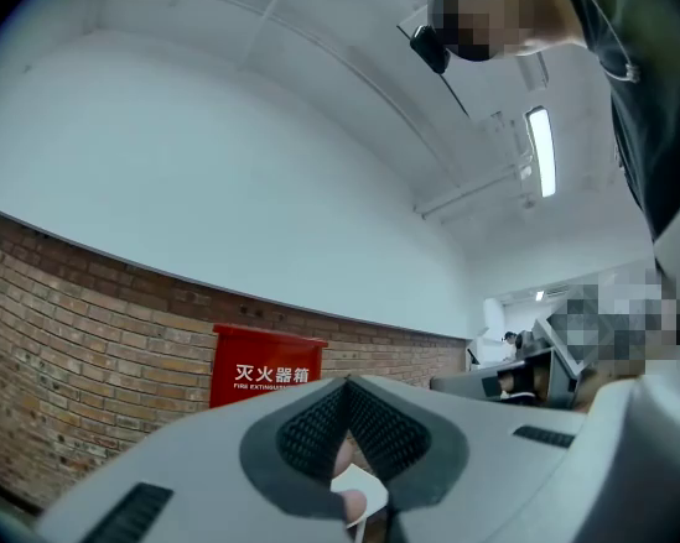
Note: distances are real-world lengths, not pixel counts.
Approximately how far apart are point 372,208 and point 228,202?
104.7cm

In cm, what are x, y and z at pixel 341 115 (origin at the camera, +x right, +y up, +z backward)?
(-0.1, 140.8, -142.3)

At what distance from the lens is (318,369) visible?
568mm

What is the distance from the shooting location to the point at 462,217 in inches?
93.11

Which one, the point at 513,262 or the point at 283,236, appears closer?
the point at 283,236

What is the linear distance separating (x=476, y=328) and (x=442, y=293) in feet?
4.241

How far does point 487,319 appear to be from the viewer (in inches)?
100.39

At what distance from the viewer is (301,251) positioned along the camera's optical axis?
0.957 m

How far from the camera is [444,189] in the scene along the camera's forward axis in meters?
2.014

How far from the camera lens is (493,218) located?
2.498m

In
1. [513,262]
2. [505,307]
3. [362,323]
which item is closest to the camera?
[362,323]

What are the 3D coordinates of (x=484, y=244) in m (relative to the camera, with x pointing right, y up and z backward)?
(2.600, 0.527, -2.839)

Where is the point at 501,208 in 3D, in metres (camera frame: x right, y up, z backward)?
(2.399, 0.992, -2.209)

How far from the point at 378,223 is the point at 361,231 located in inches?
9.90

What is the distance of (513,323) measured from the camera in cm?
448.9

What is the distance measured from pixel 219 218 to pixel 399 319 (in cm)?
129.3

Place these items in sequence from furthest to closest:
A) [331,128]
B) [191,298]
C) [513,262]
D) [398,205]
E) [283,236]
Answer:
1. [513,262]
2. [398,205]
3. [331,128]
4. [283,236]
5. [191,298]

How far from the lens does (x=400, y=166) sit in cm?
185.5

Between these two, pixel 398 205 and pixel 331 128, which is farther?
pixel 398 205

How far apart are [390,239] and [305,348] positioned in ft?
3.964

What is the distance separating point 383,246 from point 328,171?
687 millimetres

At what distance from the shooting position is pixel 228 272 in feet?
2.323

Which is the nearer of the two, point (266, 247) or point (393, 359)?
point (266, 247)
